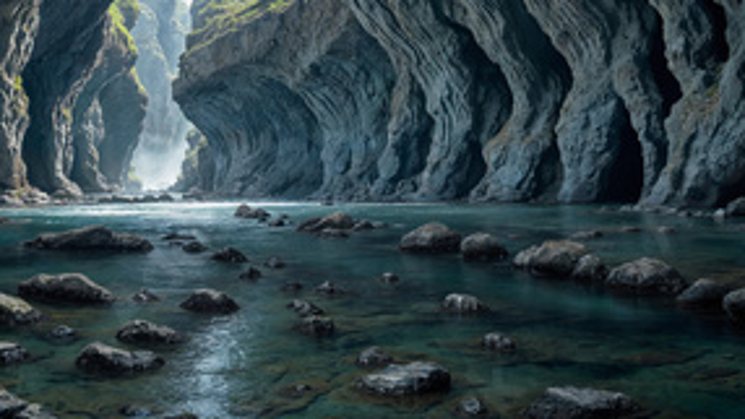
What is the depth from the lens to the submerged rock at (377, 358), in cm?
468.4
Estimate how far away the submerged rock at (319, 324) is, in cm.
553.5
